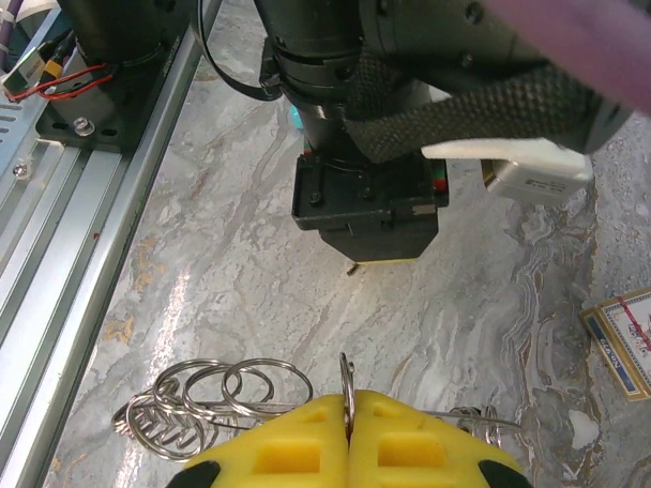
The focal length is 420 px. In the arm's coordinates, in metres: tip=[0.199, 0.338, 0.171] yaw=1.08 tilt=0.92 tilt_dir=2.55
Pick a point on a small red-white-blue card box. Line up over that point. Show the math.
Small red-white-blue card box: pixel (642, 337)
Going straight down, the gripper lands at: (314, 449)
Offset right in the image: about 0.197 m
Offset up in the image: about 0.058 m
Image right, in the arm's axes = (cos(yaw), sin(yaw)) = (cos(1.08), sin(1.08)) = (0.471, 0.882)
Image up, in the arm's axes = (-sin(yaw), cos(yaw)) = (-0.882, 0.471)
Move = offset right * image right + offset up * image up = 0.197 * (0.471, 0.882) + 0.058 * (-0.882, 0.471) = (0.042, 0.201) m
Goal = tip + move = (0.199, 0.338) + (0.042, 0.201) = (0.241, 0.539) m
Length of the move = sqrt(0.042^2 + 0.201^2) = 0.205 m
Lined up already (within 0.02 m)? 0.205 >= 0.02, so no
